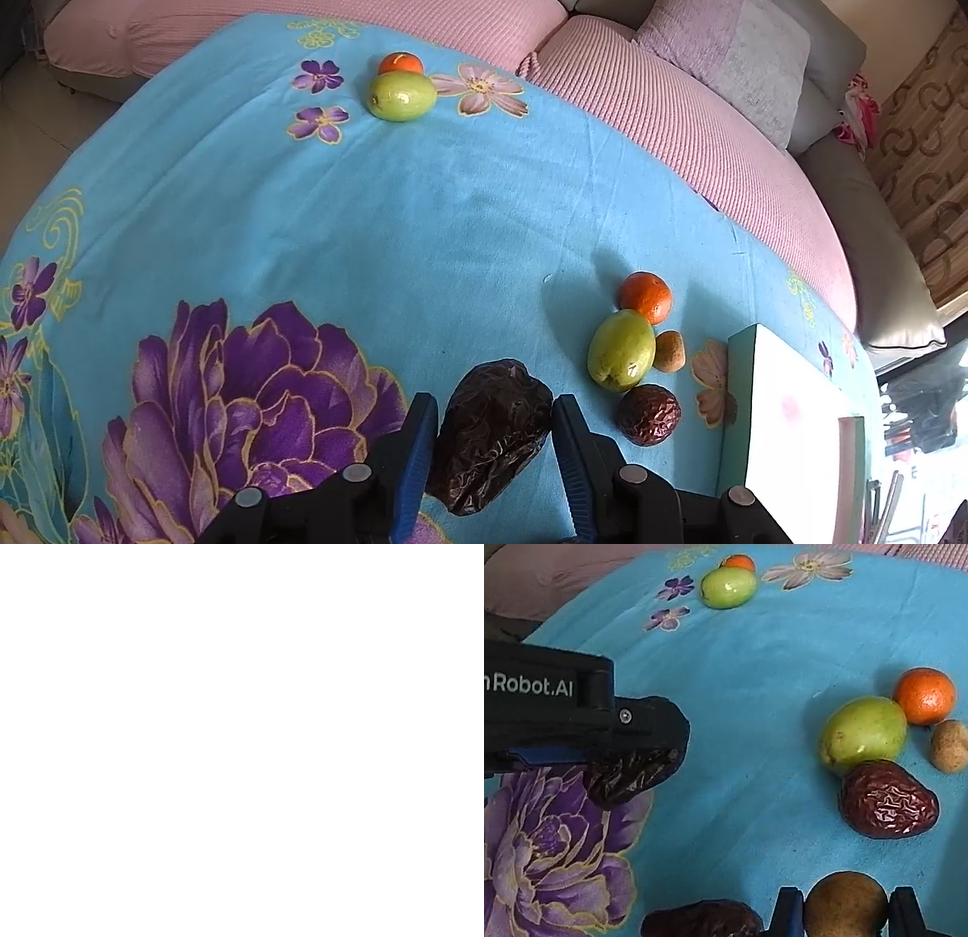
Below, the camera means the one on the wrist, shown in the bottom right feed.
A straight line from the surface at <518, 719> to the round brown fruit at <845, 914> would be 0.098 meters long.
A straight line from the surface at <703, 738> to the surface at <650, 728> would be 0.093 meters long.
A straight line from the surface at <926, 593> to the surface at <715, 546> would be 0.283 meters long.
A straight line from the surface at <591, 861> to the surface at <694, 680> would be 0.145 meters long.
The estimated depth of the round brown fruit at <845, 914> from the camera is 0.108 meters.
